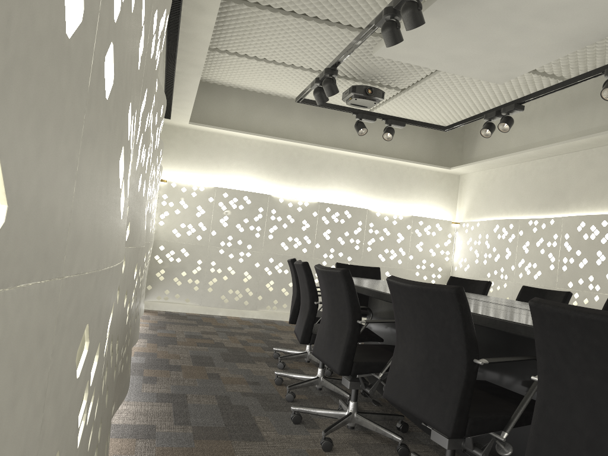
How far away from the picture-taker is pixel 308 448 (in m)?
2.17

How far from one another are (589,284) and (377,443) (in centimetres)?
299

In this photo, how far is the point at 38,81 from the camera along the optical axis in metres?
0.29

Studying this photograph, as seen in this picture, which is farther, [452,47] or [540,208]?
[540,208]

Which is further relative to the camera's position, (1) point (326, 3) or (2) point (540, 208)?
(2) point (540, 208)

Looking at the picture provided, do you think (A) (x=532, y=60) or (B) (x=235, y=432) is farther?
(A) (x=532, y=60)

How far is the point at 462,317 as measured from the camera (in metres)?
1.56

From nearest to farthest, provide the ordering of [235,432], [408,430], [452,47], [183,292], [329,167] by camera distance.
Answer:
[235,432] < [408,430] < [452,47] < [183,292] < [329,167]

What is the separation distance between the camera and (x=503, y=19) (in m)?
2.80

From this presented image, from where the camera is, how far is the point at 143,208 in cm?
167

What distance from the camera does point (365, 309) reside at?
4.55 metres

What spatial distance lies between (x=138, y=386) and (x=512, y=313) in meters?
1.90

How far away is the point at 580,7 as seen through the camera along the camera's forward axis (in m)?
2.58

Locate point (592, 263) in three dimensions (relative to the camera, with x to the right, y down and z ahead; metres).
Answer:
(2.42, 0.30, 4.42)

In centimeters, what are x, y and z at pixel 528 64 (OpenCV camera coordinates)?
(142, -104, 333)

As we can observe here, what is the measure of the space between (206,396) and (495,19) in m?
2.51

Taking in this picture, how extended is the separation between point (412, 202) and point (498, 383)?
178 inches

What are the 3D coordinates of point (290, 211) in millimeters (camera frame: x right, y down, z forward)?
(-152, -192, 5979)

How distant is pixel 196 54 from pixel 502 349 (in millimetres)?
2611

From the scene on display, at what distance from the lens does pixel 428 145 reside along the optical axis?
660cm

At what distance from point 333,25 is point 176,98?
5.13ft

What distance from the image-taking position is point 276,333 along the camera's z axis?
506 cm

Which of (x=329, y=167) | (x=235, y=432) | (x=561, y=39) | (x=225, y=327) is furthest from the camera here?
(x=329, y=167)
